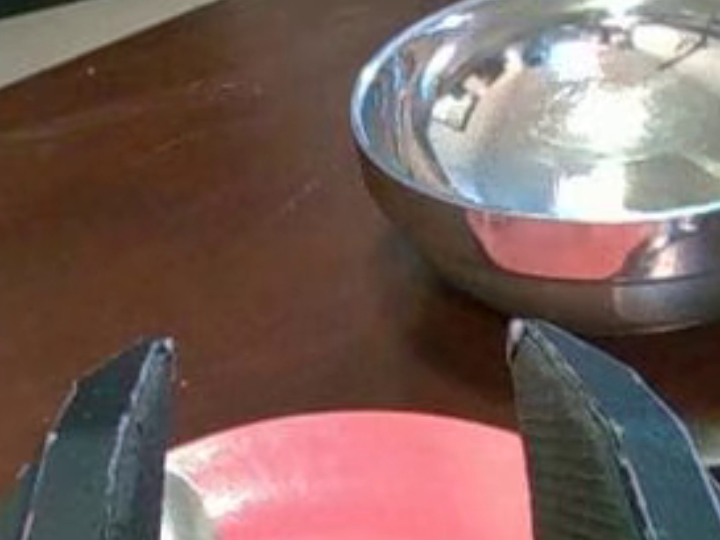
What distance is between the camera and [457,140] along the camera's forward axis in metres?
0.370

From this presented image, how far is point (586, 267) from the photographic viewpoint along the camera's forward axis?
0.994 feet

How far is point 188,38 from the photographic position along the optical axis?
0.616 meters

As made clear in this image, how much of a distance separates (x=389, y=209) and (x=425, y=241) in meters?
0.017

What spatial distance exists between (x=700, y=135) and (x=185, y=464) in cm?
20.1

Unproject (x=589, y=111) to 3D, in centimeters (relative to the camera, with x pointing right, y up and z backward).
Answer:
(7.9, 5.6, -38.2)

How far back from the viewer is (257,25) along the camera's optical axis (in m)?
0.617

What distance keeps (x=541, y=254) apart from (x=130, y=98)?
1.069ft

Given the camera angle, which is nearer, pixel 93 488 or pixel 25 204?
pixel 93 488

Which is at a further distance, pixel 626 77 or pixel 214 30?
pixel 214 30

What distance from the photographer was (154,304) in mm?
408

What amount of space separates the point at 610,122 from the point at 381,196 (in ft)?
0.307

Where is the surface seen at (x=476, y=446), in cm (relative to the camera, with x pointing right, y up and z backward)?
(3.1, -4.8, -30.2)

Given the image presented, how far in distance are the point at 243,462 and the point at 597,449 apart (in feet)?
0.776

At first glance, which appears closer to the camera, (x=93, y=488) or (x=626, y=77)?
(x=93, y=488)

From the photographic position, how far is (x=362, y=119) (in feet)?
1.177

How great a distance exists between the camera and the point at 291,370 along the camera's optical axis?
0.365 m

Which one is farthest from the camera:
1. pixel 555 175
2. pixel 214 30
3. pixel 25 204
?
pixel 214 30

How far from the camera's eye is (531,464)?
0.345 feet

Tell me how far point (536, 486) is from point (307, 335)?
0.277 meters

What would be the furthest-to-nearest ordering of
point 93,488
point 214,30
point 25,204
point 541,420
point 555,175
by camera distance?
point 214,30
point 25,204
point 555,175
point 541,420
point 93,488

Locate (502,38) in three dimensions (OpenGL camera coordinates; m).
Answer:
(0.052, 0.086, -0.399)

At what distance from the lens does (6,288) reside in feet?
1.429
